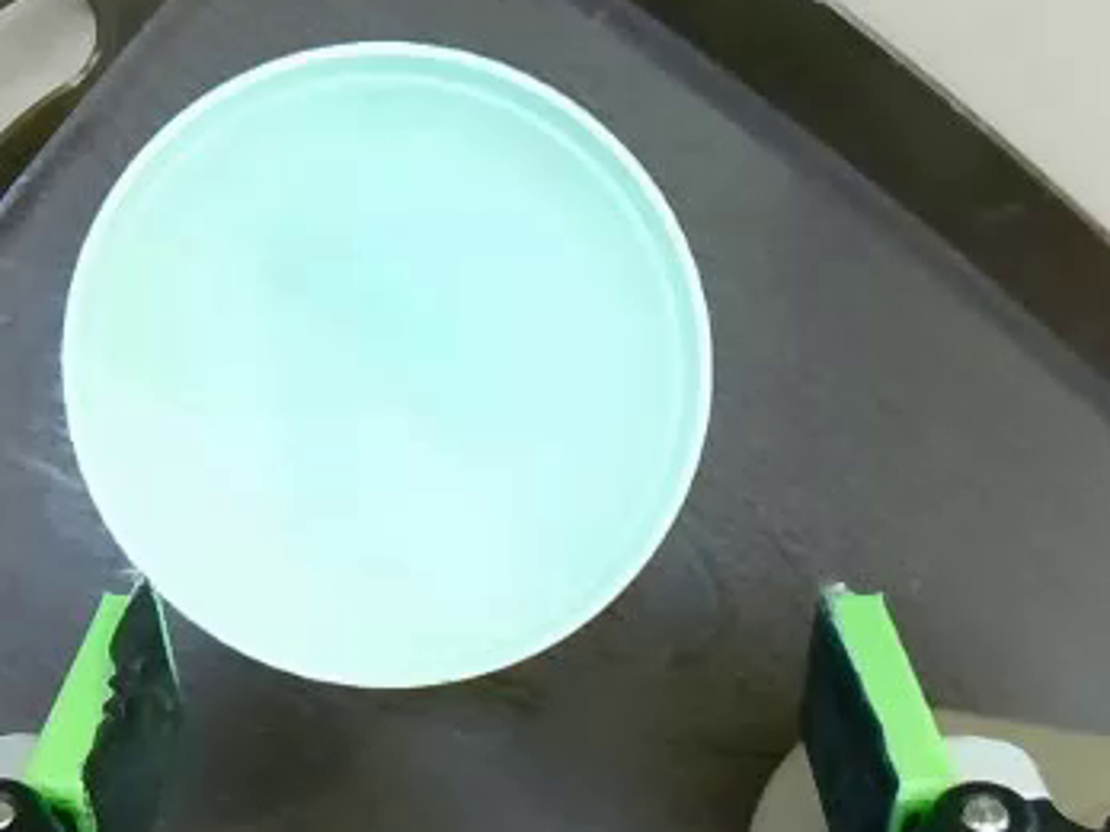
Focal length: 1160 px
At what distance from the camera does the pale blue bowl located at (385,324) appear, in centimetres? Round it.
21
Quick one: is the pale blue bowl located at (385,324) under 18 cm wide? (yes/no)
yes
